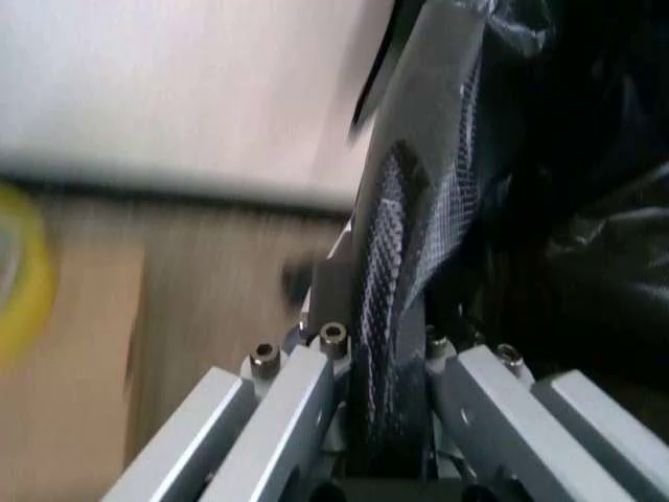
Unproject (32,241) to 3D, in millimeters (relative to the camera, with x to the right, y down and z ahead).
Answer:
(-270, -8, 302)

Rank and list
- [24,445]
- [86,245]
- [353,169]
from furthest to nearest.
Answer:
[353,169] → [86,245] → [24,445]

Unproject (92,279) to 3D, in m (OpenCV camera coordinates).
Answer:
(-0.248, 0.021, 0.347)

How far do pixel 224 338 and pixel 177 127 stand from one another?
20.2cm

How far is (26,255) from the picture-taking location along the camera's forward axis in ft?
0.973

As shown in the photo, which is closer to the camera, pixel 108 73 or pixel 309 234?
pixel 108 73

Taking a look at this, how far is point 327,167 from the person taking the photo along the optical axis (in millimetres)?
483

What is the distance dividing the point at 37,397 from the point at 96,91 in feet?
0.740

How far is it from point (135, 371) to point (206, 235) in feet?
0.555

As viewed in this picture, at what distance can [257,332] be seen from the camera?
45.8 cm

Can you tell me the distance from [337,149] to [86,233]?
32.3 cm

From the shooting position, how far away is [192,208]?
18.76 inches

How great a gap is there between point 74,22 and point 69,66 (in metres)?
0.040

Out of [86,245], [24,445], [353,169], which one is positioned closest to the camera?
[24,445]

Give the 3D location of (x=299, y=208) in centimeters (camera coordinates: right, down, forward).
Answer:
(-5.1, -5.2, 52.8)

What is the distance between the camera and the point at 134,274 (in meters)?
0.366

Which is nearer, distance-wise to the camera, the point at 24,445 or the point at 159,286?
the point at 24,445

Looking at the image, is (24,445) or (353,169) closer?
(24,445)

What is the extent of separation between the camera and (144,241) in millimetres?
436

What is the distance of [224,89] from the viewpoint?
37.0 cm

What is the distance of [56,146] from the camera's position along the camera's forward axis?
1.236 ft

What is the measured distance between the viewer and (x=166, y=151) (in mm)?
409

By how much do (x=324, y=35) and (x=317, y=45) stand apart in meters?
0.012
